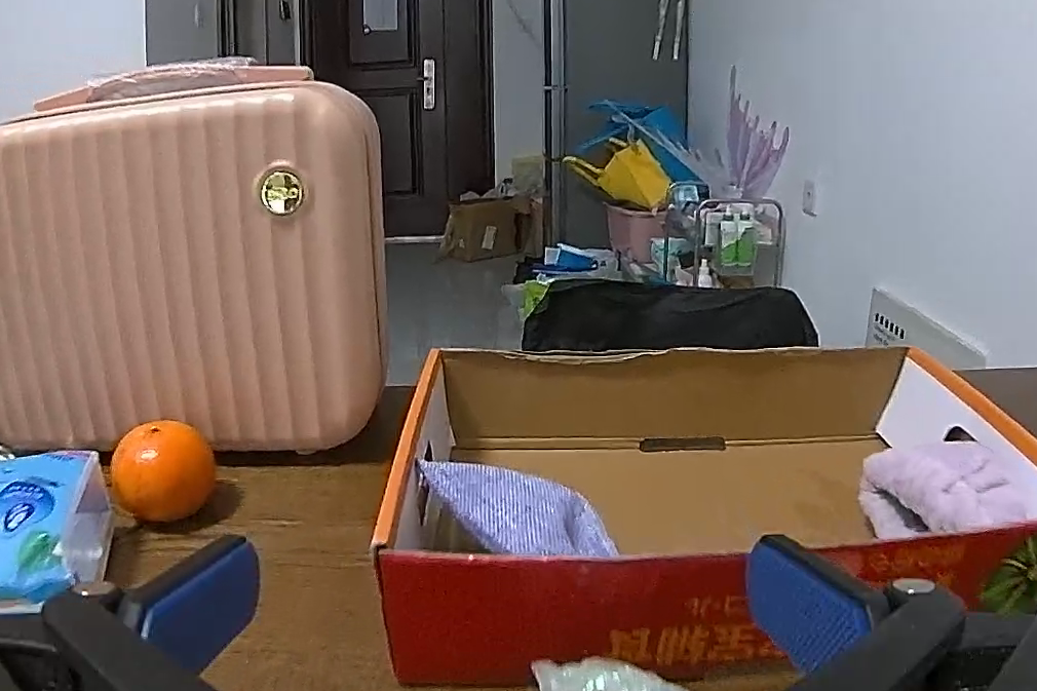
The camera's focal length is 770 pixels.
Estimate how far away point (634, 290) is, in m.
1.297
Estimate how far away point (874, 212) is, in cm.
150.4
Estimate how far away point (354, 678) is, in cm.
30.6
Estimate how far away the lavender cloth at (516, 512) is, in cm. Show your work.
True size: about 8.0 cm
Endpoints: (437, 504), (603, 522)
Size in the image = sqrt((603 - 437)^2 + (522 - 504)^2) = 167 px
Distance from the camera = focal length * true size / size in the image = 770 * 8.0 / 167 = 36.9 cm
